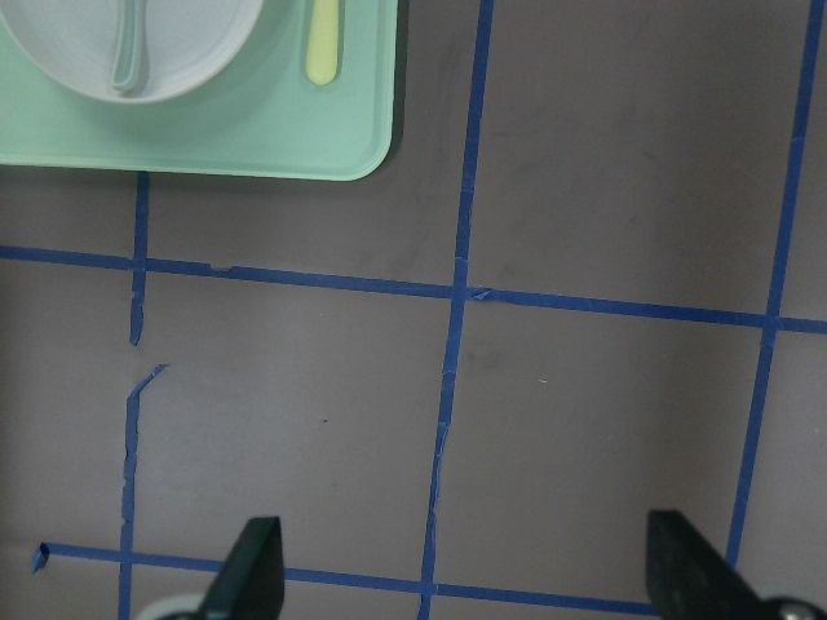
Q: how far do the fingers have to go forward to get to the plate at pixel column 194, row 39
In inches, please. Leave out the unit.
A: 11.8
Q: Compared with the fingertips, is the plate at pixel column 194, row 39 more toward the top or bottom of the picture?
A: top
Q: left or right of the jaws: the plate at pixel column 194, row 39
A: left
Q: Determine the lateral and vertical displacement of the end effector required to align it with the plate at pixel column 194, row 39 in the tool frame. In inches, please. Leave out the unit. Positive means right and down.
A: -6.9, -8.9
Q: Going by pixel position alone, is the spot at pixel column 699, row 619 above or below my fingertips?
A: below
